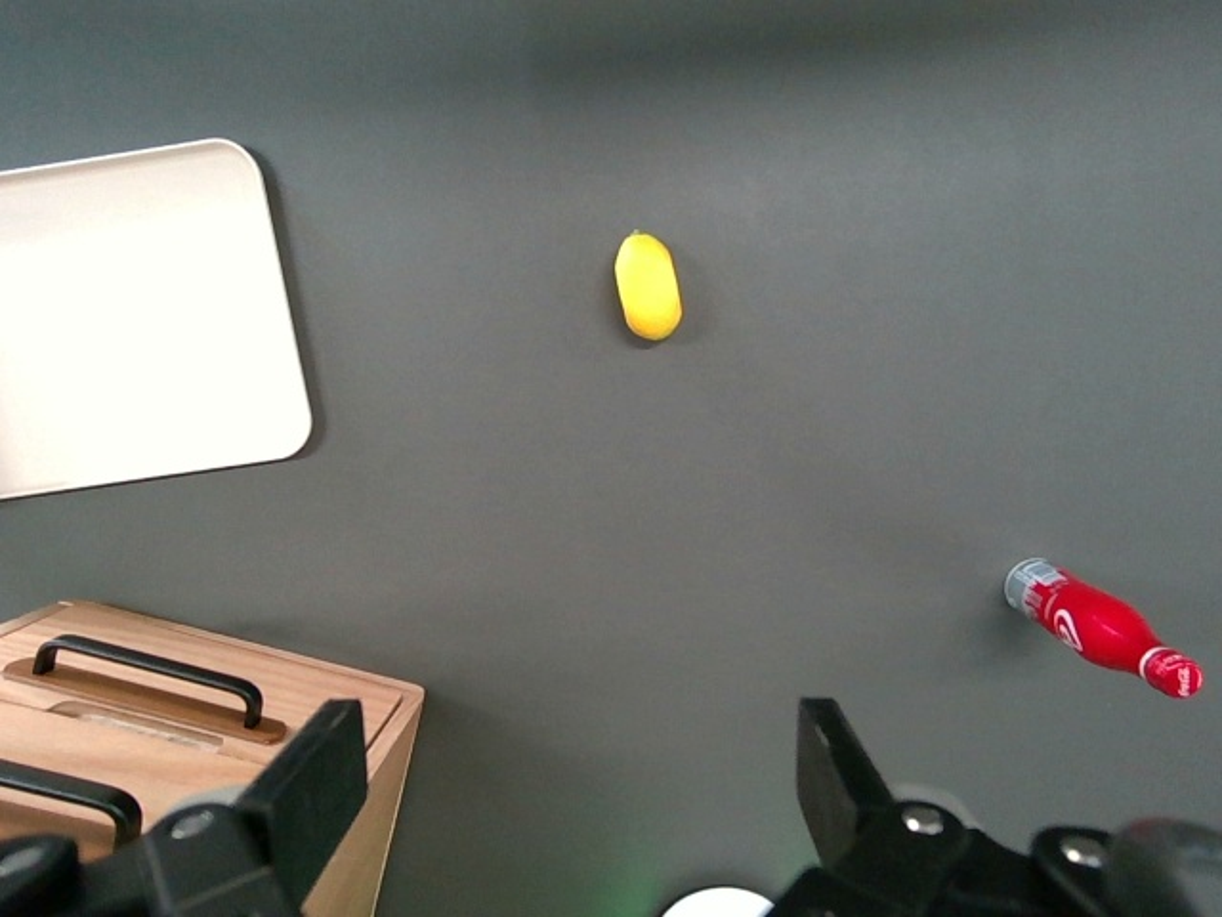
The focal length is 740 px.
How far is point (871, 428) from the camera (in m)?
0.631
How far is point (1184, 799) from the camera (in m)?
0.678
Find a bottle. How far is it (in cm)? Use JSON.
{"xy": [1093, 621], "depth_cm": 52.7}
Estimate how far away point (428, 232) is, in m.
0.611
